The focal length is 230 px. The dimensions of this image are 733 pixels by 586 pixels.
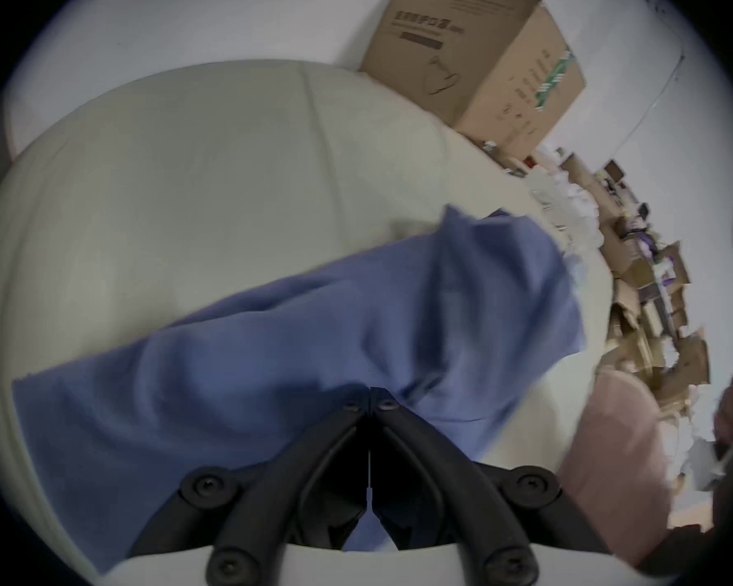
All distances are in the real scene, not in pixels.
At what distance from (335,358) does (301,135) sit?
244 millimetres

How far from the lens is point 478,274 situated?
161mm

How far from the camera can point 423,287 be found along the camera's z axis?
15.9 centimetres

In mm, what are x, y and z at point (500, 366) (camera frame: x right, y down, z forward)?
(95, 53, 144)

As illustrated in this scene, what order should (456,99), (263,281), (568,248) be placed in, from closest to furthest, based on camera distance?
(263,281)
(568,248)
(456,99)

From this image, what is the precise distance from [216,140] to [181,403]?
0.241 meters

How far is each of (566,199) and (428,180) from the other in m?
0.489

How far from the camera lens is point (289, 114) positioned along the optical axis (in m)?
0.246

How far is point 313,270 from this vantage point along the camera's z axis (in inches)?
5.68

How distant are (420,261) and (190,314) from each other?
0.154 metres

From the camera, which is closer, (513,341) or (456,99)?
(513,341)

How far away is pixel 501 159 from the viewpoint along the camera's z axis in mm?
532

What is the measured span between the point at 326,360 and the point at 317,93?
1.536ft

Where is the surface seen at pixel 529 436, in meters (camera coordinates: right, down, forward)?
(0.139, 0.123, 0.144)

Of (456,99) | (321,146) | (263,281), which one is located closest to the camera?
(263,281)

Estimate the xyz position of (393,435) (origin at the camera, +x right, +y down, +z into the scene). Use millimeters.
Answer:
(9, 49, 70)

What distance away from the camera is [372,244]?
0.173 metres

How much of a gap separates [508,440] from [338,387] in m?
0.144

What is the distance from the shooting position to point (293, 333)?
11.4cm

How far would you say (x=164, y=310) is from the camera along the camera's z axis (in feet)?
0.323

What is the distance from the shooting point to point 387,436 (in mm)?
73

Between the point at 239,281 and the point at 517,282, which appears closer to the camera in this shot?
the point at 239,281

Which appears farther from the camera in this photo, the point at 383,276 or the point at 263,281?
the point at 383,276
